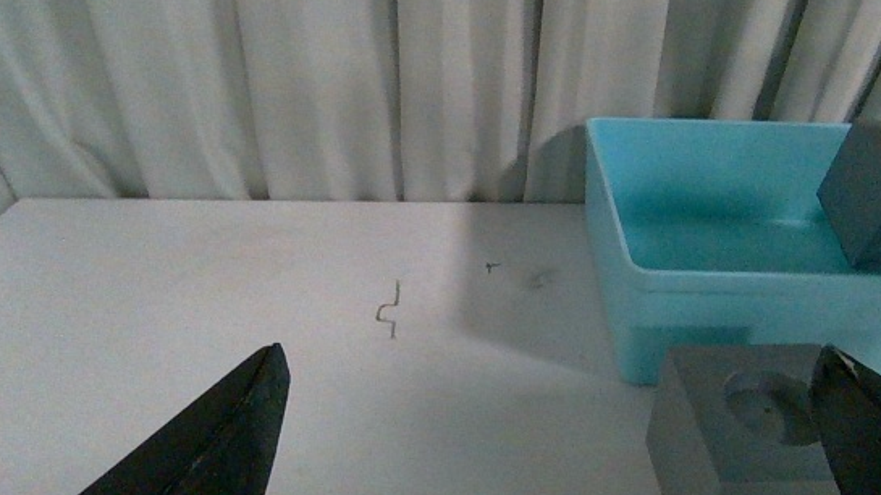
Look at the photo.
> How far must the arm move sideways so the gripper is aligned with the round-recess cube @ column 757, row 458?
12.0 cm right.
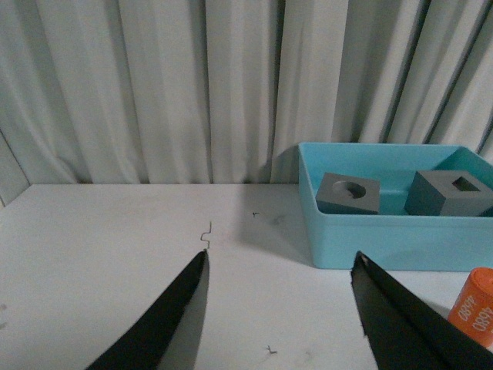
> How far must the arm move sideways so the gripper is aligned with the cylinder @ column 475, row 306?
23.4 cm right.
